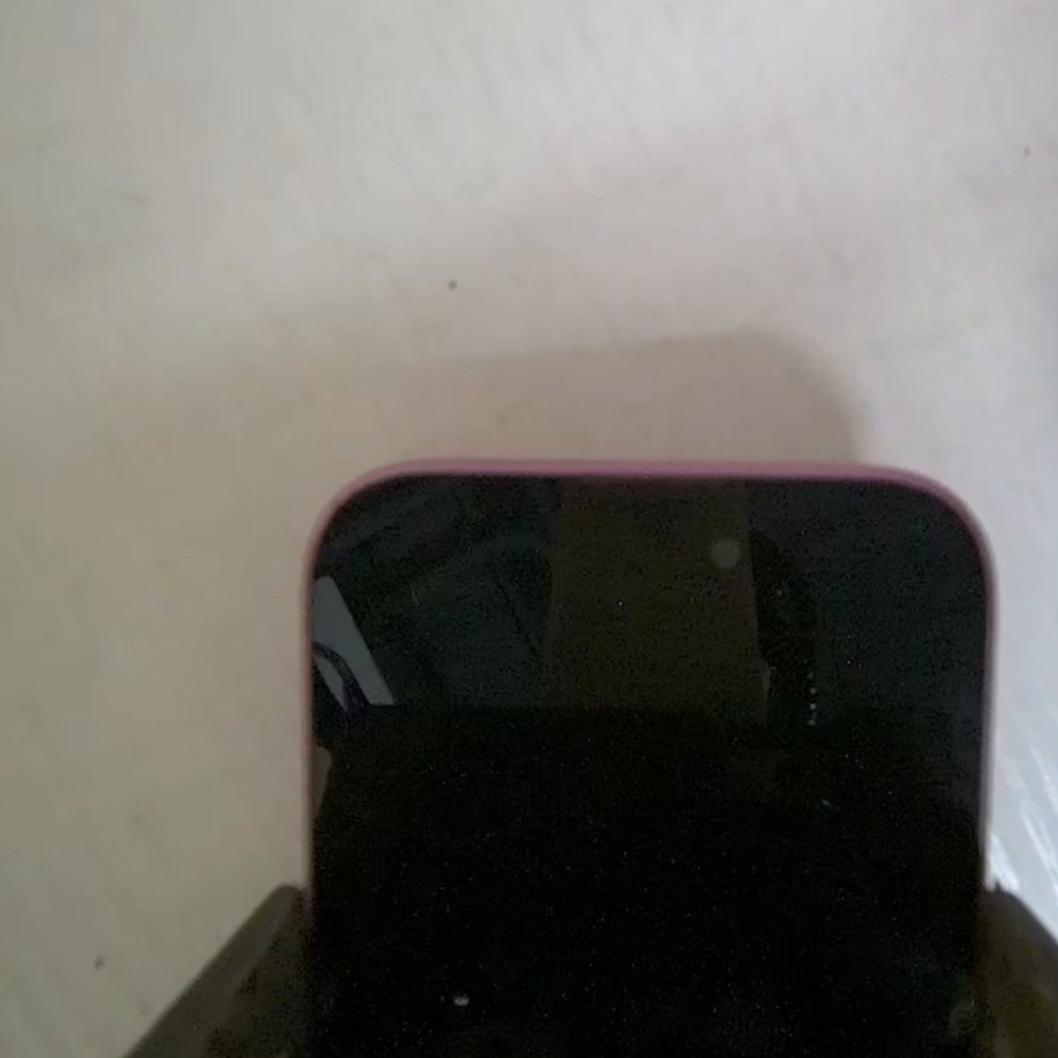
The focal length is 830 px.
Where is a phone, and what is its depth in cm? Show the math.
Location: (655, 678)
Edge pixels: (312, 840), (983, 842)
Apparent size = sqrt((983 - 312)^2 + (842 - 840)^2) = 671 px
True size: about 6.9 cm
Depth = focal length * true size / apparent size = 830 * 6.9 / 671 = 8.5 cm
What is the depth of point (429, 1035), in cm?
8.5
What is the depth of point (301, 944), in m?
0.086
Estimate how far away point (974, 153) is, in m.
0.103
